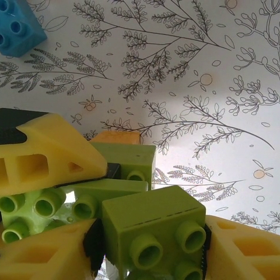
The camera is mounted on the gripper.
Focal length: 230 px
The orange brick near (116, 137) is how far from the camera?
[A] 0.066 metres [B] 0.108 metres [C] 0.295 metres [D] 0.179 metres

[D]

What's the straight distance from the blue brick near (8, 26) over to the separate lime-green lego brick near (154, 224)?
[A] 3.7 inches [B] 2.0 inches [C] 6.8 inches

[C]

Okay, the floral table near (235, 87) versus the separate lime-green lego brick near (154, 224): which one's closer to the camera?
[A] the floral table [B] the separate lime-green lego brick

[B]

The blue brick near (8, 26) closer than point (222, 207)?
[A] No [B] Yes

[B]

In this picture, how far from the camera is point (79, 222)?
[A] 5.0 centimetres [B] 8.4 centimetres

[B]

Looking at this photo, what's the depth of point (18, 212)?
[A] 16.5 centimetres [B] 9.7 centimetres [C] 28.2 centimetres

[B]

